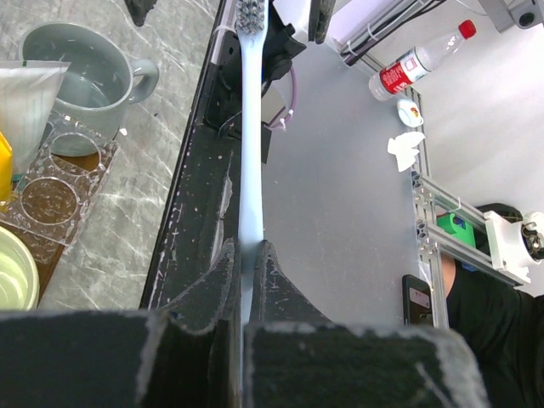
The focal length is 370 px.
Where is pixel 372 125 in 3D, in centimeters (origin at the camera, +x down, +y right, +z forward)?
(-17.0, 21.8, 79.5)

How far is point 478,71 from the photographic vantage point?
110.0 cm

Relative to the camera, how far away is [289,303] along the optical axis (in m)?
0.084

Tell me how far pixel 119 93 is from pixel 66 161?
0.111 m

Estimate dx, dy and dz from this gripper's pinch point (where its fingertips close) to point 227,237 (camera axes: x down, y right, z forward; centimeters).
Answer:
(2.5, -5.1, 32.8)

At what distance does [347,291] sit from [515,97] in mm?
1014

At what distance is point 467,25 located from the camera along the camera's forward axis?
2.254ft

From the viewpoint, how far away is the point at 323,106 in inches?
27.82

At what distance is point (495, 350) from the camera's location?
34.93 inches

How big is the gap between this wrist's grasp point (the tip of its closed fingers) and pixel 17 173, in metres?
0.219

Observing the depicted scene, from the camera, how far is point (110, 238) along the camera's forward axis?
395 mm

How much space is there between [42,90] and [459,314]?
0.967 metres

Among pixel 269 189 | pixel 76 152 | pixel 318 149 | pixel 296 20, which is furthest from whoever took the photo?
pixel 318 149

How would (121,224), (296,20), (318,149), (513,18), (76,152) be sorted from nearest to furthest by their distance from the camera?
(76,152)
(121,224)
(296,20)
(318,149)
(513,18)

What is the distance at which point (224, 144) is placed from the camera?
1.740 feet

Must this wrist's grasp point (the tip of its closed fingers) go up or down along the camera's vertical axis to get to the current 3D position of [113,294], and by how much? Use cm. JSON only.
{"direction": "down", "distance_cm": 7.6}

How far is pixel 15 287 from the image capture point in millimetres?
295

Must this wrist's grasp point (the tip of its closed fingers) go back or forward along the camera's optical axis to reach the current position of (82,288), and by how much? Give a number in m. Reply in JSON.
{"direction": "forward", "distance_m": 0.214}

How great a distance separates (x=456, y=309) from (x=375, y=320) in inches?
16.75

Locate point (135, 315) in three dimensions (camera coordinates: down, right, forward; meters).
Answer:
(0.010, -0.013, 0.034)

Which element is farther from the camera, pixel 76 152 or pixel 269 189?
pixel 269 189

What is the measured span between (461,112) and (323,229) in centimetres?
95.1

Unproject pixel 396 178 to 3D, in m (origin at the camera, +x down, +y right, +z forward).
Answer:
(-0.053, 0.264, 0.779)

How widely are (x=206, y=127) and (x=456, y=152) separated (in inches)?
49.63

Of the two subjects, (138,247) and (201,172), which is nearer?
(138,247)

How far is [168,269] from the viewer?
1.379 feet

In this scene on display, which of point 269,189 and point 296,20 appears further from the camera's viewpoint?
point 269,189
